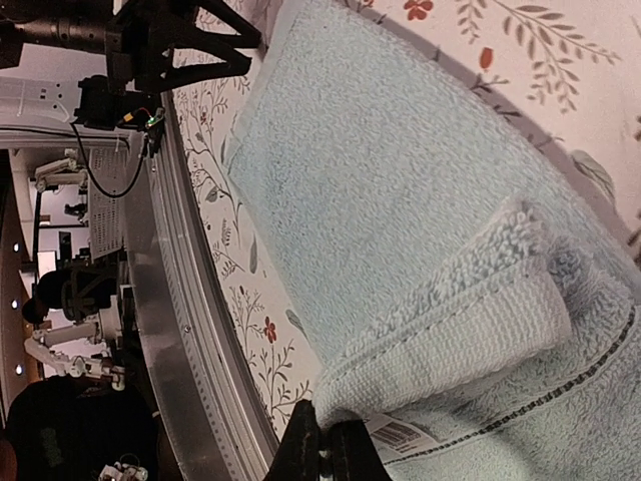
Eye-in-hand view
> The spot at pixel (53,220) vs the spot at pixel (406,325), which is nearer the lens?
spot at pixel (406,325)
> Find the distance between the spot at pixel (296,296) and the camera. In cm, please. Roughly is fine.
21
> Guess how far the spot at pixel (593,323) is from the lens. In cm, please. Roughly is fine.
7
